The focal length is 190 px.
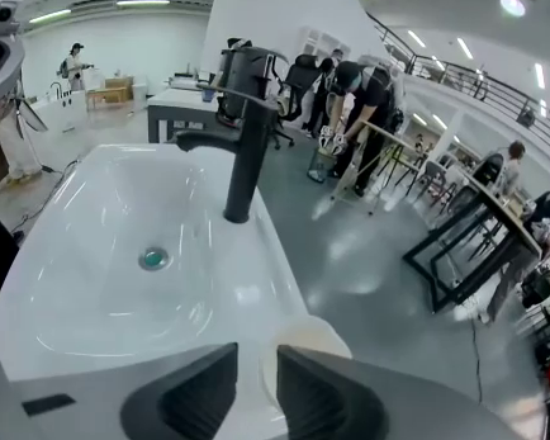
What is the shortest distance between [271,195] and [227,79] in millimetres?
2103

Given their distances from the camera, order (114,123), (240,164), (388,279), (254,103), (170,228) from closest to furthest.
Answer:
(254,103) < (240,164) < (170,228) < (388,279) < (114,123)

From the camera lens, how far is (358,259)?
116.8 centimetres

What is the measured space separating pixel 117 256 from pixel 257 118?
1.105 feet

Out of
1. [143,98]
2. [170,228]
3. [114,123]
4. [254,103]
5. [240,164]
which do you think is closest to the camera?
[254,103]

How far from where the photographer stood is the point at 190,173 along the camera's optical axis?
0.418 meters

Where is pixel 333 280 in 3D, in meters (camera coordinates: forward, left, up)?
(0.978, -0.321, -0.320)

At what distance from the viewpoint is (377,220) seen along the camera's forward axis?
1660 millimetres

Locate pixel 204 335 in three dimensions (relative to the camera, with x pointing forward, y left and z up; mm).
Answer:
(175, 75, -124)

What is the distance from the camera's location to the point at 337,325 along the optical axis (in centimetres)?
77.3

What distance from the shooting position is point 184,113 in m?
0.988

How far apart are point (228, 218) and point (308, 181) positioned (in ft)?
5.220

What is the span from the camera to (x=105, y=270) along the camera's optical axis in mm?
247

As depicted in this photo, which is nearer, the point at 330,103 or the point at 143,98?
the point at 330,103

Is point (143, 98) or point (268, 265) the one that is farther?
point (143, 98)

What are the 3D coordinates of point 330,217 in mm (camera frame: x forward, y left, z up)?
(1443, -417, 24)

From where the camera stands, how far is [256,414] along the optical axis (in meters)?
0.126

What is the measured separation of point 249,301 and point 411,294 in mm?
1315

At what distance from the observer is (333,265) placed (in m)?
1.064

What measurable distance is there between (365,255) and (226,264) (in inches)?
46.98

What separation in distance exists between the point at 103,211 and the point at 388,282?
54.53 inches

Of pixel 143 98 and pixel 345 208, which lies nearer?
pixel 345 208

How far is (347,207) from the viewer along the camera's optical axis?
165.5 cm
